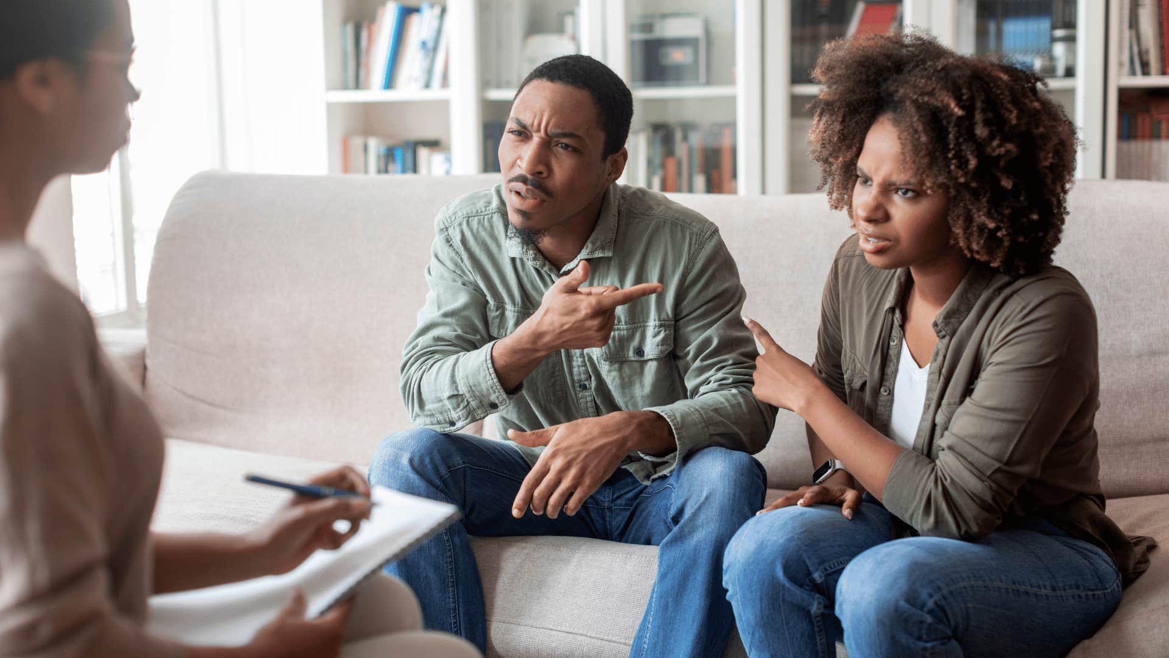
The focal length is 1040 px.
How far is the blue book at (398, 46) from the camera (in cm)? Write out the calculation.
Opposite edges: (407, 5), (380, 88)
Actual span ~ 26.5 cm
Span in pixels = sqrt((407 - 380)**2 + (88 - 5)**2) = 87 px
Depth = focal length * actual span / span in pixels = 1040 * 26.5 / 87 = 316.8 cm
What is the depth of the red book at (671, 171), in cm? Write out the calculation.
Opposite edges: (670, 155), (670, 192)
Actual span ~ 10.8 cm
Span in pixels = 192 - 155 = 37 px
Depth = focal length * actual span / span in pixels = 1040 * 10.8 / 37 = 303.6 cm
